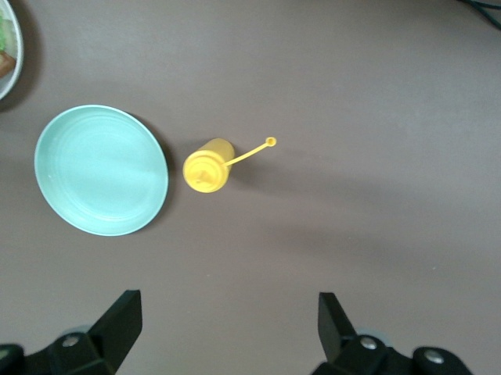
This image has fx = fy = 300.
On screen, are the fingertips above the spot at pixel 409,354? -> Yes
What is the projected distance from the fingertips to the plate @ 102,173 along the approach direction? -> 313 millimetres
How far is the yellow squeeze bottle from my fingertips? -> 179 millimetres
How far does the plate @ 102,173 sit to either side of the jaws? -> 219 millimetres to the left
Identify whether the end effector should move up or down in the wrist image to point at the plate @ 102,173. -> Up
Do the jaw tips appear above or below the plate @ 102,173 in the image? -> Below
